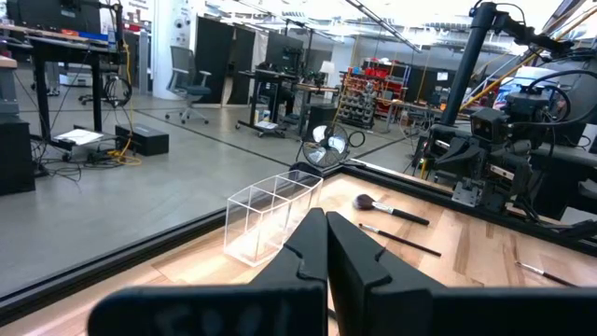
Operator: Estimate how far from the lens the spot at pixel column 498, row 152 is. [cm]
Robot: Approximately 50.1 centimetres.
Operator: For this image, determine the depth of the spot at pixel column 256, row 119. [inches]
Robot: Around 143.3 inches.
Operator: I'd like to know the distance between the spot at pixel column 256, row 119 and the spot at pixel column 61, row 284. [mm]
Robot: Around 3464 millimetres, point to point.
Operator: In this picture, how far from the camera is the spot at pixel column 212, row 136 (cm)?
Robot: Estimated at 300.7 centimetres.
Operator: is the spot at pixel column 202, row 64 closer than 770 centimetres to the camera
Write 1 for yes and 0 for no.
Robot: 1
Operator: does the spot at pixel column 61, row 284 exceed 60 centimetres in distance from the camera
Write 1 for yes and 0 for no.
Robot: 0
